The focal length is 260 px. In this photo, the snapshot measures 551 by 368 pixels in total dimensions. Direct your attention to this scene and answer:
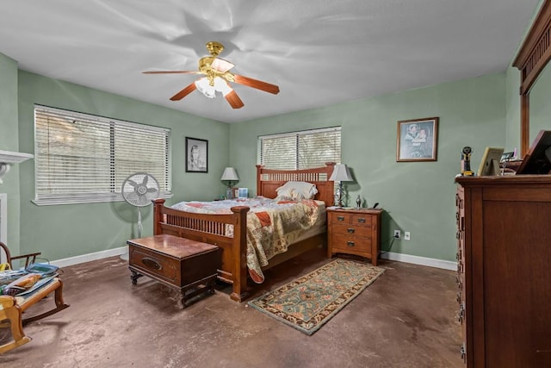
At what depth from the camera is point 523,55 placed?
7.04 feet

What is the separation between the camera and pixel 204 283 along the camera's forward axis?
94.5 inches

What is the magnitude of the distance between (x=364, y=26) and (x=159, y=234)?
118 inches

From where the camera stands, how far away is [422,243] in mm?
3434

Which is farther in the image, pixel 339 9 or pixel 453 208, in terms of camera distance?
pixel 453 208

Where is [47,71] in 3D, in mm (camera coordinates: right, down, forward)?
(-2634, -1294, 2980)

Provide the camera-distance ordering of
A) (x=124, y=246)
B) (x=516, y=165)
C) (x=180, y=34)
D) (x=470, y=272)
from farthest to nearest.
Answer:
(x=124, y=246) → (x=180, y=34) → (x=516, y=165) → (x=470, y=272)

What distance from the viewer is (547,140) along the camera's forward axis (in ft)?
3.59

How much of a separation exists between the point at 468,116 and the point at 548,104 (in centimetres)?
163

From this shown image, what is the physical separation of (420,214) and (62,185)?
471 centimetres

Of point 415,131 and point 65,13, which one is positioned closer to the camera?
point 65,13

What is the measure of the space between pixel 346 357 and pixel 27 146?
12.9ft

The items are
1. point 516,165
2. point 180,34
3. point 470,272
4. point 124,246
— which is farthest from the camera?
point 124,246

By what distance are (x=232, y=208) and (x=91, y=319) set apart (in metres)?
1.40

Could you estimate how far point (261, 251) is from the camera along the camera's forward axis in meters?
2.58

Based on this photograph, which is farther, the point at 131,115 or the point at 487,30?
the point at 131,115

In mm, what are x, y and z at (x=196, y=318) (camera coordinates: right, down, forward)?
(-636, 1084, 2080)

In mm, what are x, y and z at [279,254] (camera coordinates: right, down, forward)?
(46, 829, 3027)

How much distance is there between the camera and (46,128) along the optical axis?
10.5 ft

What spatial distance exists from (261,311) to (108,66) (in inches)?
117

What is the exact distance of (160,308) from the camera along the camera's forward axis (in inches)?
87.4

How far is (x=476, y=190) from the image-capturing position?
114 centimetres

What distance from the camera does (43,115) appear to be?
316 cm
